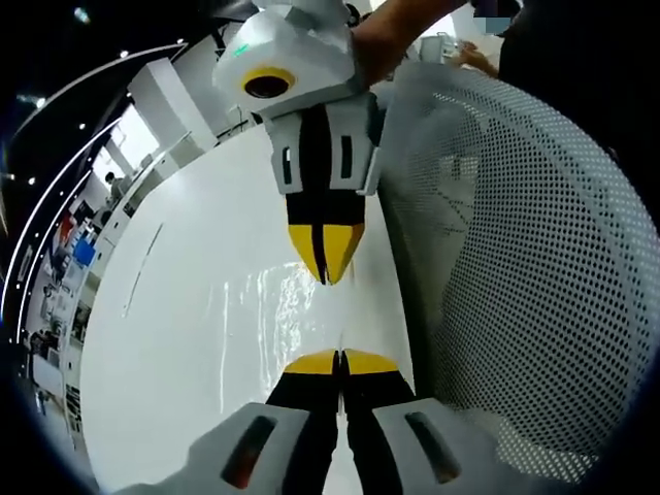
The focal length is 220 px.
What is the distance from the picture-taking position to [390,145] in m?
0.242

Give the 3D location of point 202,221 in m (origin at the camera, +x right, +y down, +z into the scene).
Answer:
(-0.278, -0.058, 0.392)

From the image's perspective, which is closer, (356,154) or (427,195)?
(356,154)

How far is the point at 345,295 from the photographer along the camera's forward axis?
208 millimetres

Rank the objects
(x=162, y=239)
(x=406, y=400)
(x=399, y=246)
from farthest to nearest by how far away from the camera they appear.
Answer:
(x=162, y=239), (x=399, y=246), (x=406, y=400)

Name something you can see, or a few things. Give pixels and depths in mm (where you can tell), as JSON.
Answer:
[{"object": "clear resealable bag", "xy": [270, 309]}, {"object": "white table", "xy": [165, 340], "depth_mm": 240}]

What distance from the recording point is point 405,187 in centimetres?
22.4

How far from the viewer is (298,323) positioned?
20.5 cm

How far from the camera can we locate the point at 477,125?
117mm

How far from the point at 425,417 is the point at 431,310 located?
13.5cm

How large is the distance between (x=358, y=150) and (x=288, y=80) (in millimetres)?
59

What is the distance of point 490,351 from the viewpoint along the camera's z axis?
10.3cm

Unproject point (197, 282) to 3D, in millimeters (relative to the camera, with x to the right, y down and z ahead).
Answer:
(-216, 51, 289)

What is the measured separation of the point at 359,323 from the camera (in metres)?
0.187

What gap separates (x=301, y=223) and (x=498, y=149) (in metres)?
0.150

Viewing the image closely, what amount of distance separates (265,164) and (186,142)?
3.726m

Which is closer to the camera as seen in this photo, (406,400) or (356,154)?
(406,400)

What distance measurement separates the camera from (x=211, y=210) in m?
0.402
